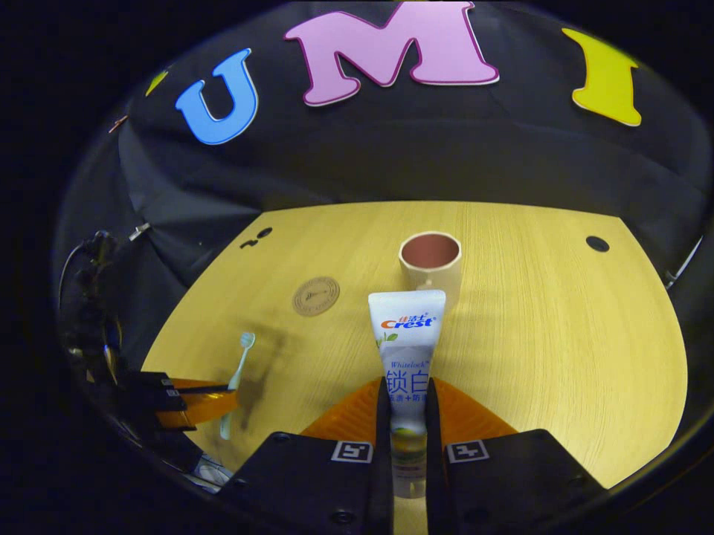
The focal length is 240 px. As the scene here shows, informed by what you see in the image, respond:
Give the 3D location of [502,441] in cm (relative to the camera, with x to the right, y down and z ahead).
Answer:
(4.7, 7.2, 5.1)

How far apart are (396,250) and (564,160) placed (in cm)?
41.6

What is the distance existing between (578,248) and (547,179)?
0.596 feet

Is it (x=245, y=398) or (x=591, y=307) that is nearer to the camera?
(x=591, y=307)

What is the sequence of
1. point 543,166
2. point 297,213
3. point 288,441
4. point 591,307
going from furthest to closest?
point 297,213, point 543,166, point 591,307, point 288,441

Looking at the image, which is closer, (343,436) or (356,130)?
(343,436)

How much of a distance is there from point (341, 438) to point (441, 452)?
4.1 cm

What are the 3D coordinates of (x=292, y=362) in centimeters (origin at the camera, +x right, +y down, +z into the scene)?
(-10.3, 15.9, 32.8)

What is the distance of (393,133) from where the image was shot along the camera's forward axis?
40.4cm

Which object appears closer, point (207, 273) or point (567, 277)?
point (567, 277)

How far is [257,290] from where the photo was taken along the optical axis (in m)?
0.49

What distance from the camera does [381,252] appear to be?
1.530 feet

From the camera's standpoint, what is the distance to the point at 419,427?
0.335ft

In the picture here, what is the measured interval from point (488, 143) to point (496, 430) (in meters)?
0.49

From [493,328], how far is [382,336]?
21.9 centimetres

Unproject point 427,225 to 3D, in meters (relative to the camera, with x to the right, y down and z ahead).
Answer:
(0.149, -0.104, 0.491)

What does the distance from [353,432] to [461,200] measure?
56.8 centimetres

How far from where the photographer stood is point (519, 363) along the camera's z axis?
0.705ft

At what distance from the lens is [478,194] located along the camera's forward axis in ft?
1.55

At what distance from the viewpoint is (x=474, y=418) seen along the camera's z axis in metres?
0.08

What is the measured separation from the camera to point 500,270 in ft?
1.10

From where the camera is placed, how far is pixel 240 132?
0.47 meters

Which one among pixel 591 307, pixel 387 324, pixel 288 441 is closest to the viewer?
pixel 288 441
